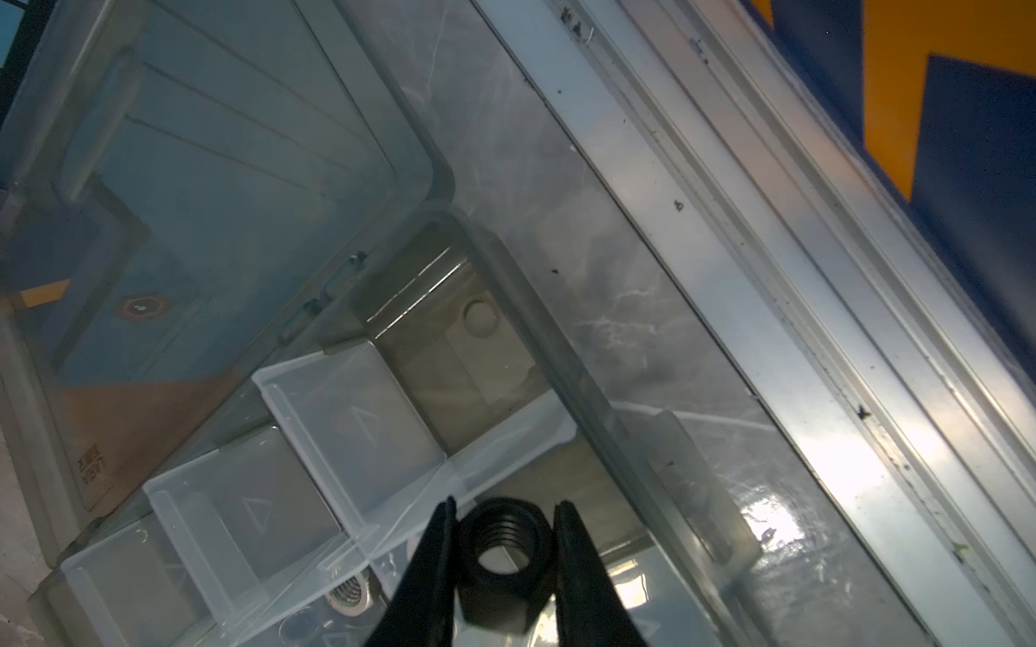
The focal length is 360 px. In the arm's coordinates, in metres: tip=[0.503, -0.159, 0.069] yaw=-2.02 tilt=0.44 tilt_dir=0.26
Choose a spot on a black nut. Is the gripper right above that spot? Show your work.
Black nut: pixel (502, 598)
Where the gripper would land: (502, 522)
Gap right in the picture ≈ 0.006 m
Gap up in the picture ≈ -0.001 m
Picture right, in the arm's axes = (cos(yaw), sin(yaw)) = (cos(-2.02), sin(-2.02)) = (-0.434, -0.901)
Picture up, in the arm's axes = (-sin(yaw), cos(yaw)) = (0.901, -0.434)
Move = gap right × picture right + gap up × picture up = 0.006 × (-0.434, -0.901) + (-0.001) × (0.901, -0.434) = (-0.004, -0.005) m
Target = tip + move = (0.503, -0.159) + (-0.004, -0.005) = (0.499, -0.164) m
Distance to move = √((-0.004)² + (-0.005)²) = 0.006 m
Lined up (within 0.02 m)? 0.006 < 0.02, so yes
